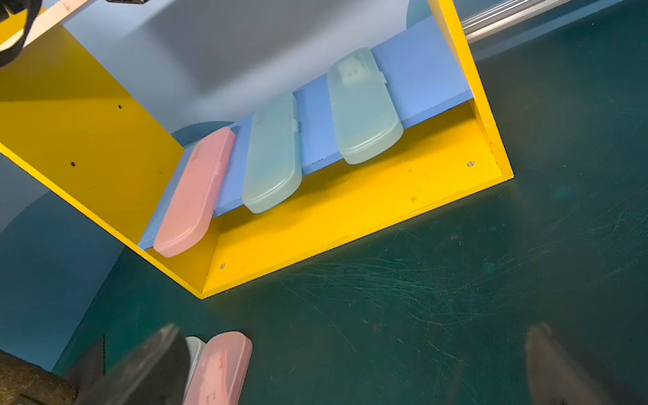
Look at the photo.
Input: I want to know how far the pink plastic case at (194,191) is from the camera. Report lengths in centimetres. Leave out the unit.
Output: 53.6
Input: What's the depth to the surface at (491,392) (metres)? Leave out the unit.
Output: 0.354
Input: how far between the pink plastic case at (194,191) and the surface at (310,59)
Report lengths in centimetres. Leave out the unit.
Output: 31.7
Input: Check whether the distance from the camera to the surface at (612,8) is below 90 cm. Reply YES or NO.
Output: YES
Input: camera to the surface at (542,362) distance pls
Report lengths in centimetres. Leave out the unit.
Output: 9.3
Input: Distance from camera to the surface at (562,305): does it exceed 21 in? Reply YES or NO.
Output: NO
